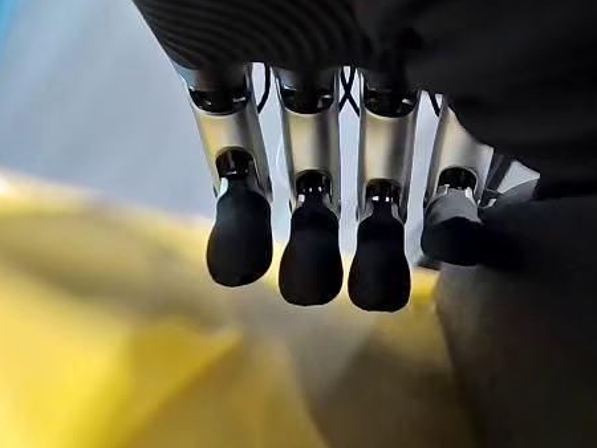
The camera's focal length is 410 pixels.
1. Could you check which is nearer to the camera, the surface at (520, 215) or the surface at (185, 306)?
surface at (520, 215)
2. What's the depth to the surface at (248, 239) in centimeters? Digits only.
11.1
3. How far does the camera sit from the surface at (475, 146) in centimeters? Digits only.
12.0
